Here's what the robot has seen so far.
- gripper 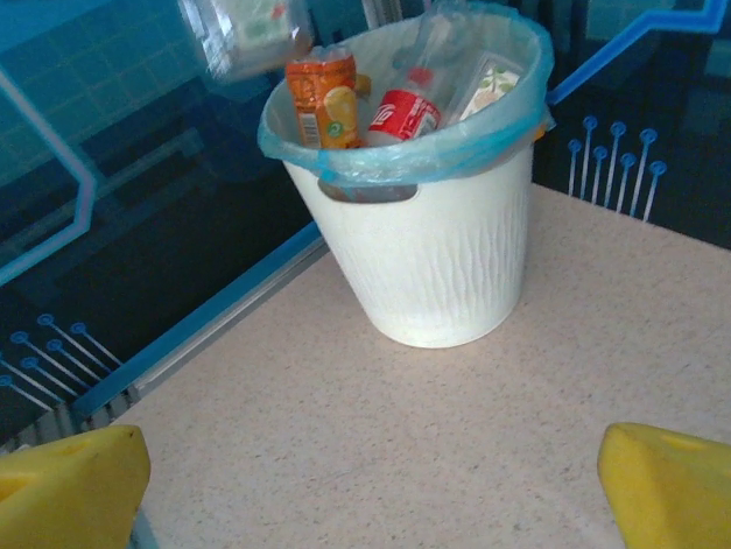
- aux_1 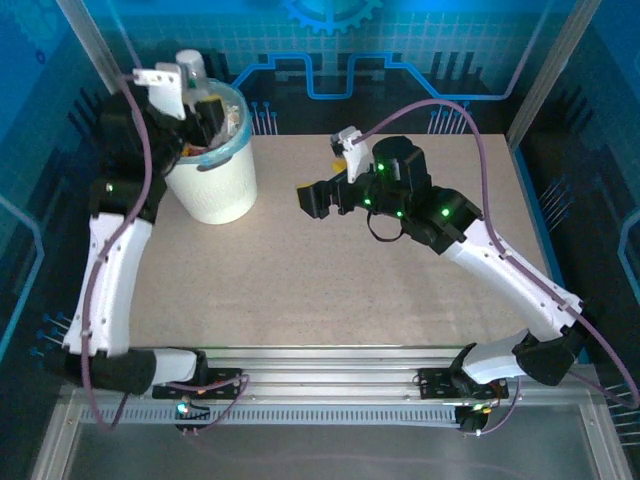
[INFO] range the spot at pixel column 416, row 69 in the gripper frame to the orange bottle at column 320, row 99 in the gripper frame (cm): 14.2
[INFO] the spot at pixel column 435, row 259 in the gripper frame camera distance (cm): 43.7
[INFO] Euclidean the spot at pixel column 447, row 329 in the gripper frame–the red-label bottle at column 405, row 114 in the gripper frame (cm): 24.3
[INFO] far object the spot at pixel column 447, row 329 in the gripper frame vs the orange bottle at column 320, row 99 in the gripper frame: spot at pixel column 447, row 329 in the gripper frame
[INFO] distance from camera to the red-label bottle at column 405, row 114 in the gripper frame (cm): 42.6
